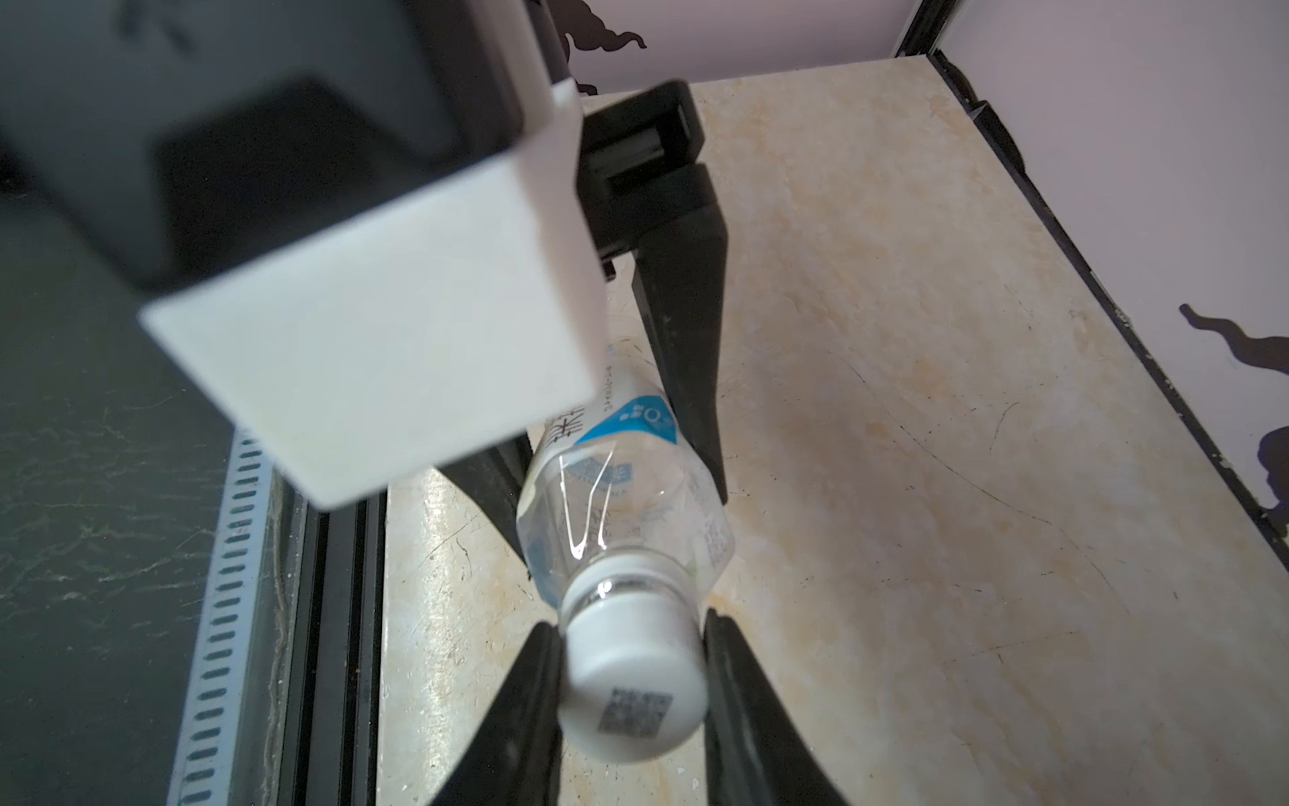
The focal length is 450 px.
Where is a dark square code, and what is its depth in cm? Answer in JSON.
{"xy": [632, 710], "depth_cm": 8.5}
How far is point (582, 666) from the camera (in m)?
0.083
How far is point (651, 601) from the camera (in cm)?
8.9
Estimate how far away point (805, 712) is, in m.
0.315
